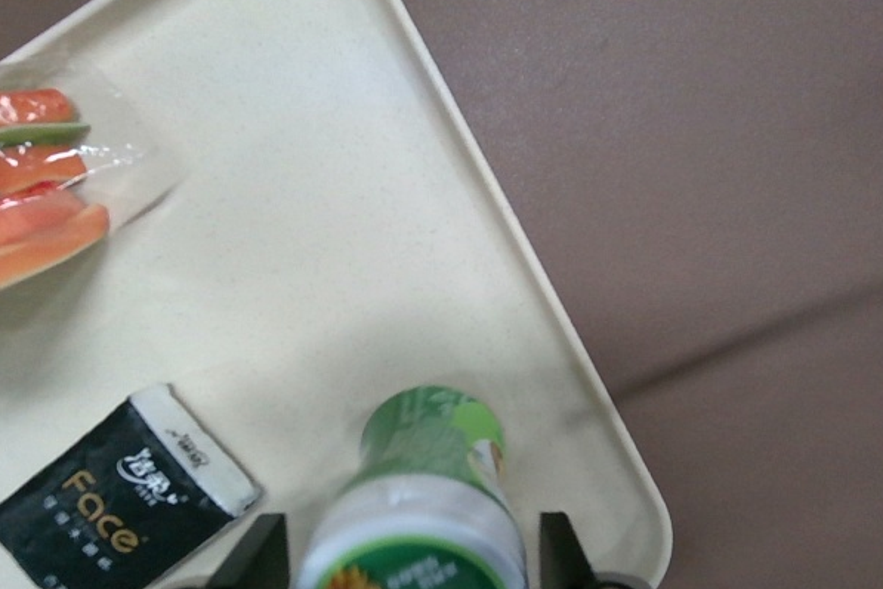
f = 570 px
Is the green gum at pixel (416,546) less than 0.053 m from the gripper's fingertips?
yes
